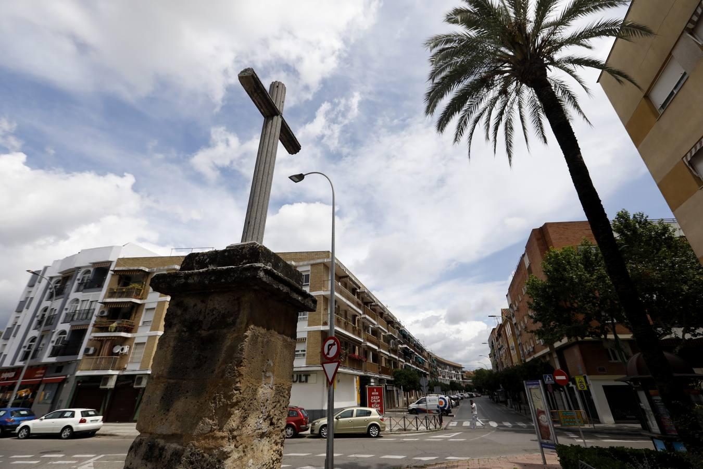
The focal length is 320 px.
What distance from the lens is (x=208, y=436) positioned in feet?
5.96

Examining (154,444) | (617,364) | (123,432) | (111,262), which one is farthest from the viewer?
(111,262)

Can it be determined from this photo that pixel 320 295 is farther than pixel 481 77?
Yes

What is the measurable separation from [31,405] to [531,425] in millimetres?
38033

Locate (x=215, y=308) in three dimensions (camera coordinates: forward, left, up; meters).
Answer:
(2.12, 0.89, -0.48)

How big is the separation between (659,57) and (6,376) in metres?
47.9

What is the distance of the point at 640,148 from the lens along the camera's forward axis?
38.9 ft

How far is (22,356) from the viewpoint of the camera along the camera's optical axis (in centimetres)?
2891

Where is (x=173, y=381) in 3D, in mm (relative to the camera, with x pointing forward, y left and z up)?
(1992, 1094, -902)

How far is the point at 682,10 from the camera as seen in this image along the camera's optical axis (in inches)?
359

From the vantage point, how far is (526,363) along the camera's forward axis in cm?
3259

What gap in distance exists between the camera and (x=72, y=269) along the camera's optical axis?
1200 inches

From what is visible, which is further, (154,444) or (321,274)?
(321,274)

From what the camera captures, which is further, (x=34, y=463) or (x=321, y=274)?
(x=321, y=274)

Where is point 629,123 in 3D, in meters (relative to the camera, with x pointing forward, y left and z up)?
(12.14, -10.40, 4.13)

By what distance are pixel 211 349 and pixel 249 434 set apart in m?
0.55

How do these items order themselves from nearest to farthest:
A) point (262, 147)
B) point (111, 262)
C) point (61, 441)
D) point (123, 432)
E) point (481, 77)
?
point (262, 147), point (481, 77), point (61, 441), point (123, 432), point (111, 262)

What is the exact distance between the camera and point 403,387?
134 ft

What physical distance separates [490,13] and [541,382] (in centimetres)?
1080

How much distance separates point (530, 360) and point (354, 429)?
25.6 meters

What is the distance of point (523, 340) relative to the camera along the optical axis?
139ft

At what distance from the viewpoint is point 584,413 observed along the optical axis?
77.0 ft

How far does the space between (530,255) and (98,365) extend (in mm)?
39688
